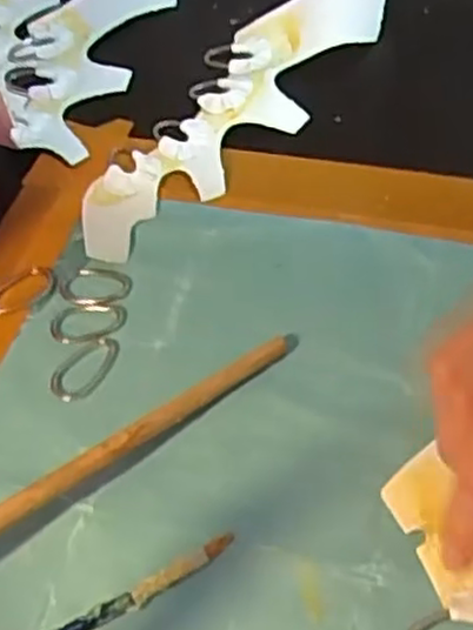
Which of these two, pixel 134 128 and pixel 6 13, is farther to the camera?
pixel 6 13

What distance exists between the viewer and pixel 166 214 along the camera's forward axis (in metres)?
0.428

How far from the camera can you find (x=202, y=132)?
1.484ft

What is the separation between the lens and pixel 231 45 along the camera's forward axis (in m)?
0.499

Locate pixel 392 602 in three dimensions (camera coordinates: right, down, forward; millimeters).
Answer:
(58, 105, 304)

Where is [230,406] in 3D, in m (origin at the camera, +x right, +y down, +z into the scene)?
(-0.002, 0.039, 0.356)

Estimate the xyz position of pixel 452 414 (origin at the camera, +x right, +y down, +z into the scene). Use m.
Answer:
(0.073, 0.033, 0.274)

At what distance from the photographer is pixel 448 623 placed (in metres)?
0.294

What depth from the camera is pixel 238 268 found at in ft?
1.310

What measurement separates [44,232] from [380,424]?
0.702 ft

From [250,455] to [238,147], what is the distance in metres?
0.181

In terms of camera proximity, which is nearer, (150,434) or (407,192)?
(150,434)

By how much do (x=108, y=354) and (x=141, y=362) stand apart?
0.016 meters

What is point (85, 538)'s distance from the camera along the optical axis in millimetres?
335

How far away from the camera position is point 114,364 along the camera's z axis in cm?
38.2

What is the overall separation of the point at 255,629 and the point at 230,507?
47mm

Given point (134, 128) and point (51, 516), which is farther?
point (134, 128)

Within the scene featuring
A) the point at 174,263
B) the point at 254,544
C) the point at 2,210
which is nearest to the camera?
the point at 254,544

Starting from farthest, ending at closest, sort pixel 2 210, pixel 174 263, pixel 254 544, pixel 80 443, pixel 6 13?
1. pixel 6 13
2. pixel 2 210
3. pixel 174 263
4. pixel 80 443
5. pixel 254 544

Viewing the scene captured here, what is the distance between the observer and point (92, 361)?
38.3 cm

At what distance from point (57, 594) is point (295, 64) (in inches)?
12.10

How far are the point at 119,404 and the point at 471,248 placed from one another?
0.583 ft

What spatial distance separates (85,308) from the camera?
0.402 meters
